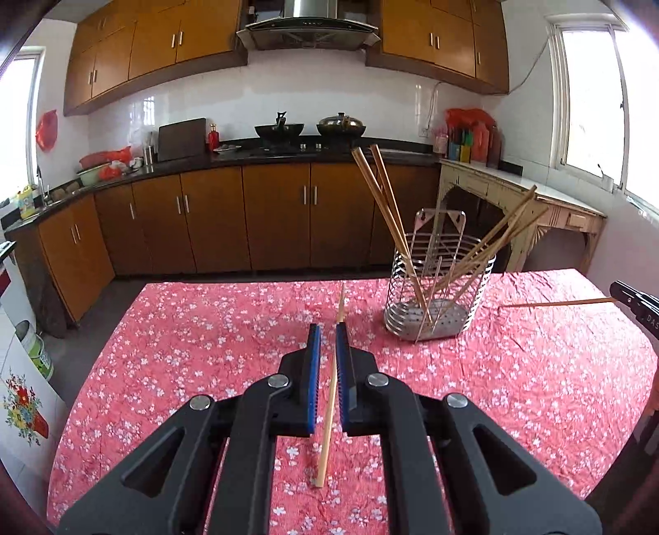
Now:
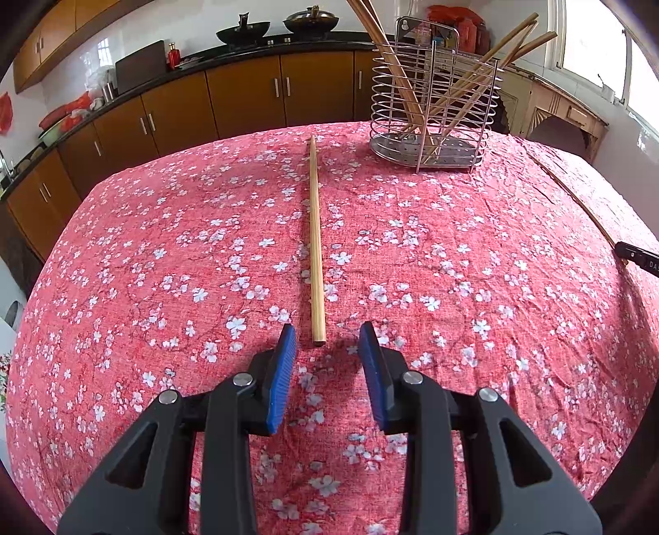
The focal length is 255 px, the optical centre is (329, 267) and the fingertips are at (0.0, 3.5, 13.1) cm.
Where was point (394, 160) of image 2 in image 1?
[399, 334]
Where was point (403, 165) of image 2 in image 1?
[405, 338]
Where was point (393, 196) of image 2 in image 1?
[394, 368]
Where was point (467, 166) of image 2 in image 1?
[456, 333]
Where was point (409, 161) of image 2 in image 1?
[411, 334]
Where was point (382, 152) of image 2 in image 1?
[392, 325]
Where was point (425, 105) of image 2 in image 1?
[430, 287]
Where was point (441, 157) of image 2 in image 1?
[436, 327]
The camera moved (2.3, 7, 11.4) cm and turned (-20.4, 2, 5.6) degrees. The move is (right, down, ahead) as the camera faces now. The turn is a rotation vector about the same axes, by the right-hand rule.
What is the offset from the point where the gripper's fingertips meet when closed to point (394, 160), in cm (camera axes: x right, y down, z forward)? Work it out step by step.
In image 1: (399, 334)
Lens distortion: too large to triangulate
Estimated depth ~ 23.4 cm
Right of the camera ~ 6.6 cm
Down from the camera ~ -10.8 cm
Offset = (right, down, depth) - fingertips = (6.6, -10.8, 23.4) - (0.0, 3.5, 13.1) = (6.6, -14.3, 10.3) cm
Between the fingers? no
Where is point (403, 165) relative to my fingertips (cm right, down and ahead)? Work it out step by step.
In image 1: (405, 338)
Lens distortion: too large to triangulate
Estimated depth ~ 23.4 cm
Right of the camera ~ 7.5 cm
Down from the camera ~ -10.3 cm
Offset = (right, down, depth) - fingertips = (7.5, -10.3, 23.4) - (0.0, 3.5, 13.1) = (7.5, -13.8, 10.3) cm
Between the fingers? no
